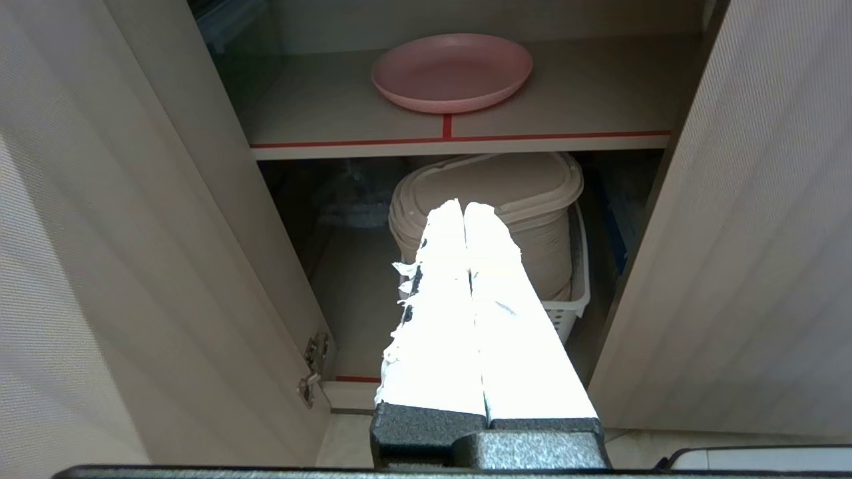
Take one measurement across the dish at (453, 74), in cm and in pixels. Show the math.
Real size ≈ 19.5 cm
Edges: (371, 74), (530, 74)
Size in the image = 530 − 371 = 159 px
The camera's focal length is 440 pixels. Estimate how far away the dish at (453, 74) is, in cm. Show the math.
Depth = focal length × real size / size in the image = 440 × 19.5 / 159 = 54.0 cm
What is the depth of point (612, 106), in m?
0.485
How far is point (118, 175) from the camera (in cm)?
30.4
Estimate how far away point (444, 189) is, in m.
0.553
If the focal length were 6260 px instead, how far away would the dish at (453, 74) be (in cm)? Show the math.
Depth = focal length × real size / size in the image = 6260 × 19.5 / 159 = 767.7 cm
